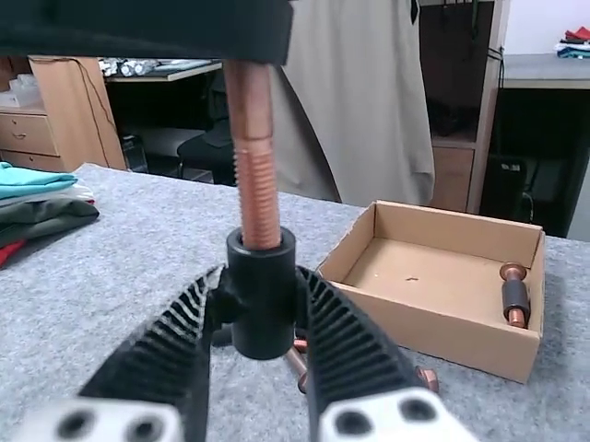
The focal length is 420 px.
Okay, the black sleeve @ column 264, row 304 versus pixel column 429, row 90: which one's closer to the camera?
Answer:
the black sleeve @ column 264, row 304
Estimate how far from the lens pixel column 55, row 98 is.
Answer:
1687 mm
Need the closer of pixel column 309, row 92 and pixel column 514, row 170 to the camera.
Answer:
pixel column 309, row 92
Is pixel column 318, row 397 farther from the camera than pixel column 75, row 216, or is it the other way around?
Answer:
pixel column 75, row 216
